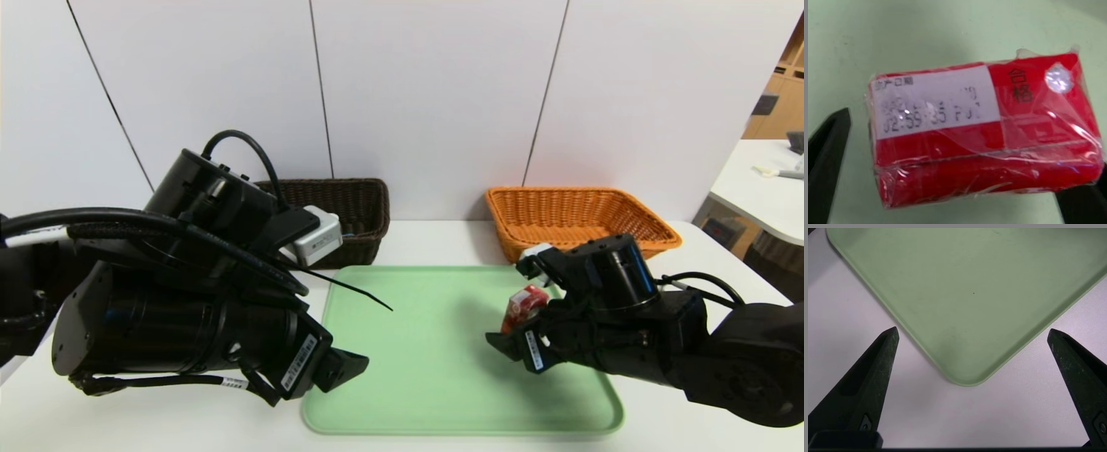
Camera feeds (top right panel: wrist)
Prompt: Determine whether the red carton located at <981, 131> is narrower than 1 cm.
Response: nope

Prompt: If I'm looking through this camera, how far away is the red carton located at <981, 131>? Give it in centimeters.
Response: 5.3 cm

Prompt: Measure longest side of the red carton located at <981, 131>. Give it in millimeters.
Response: 46 mm

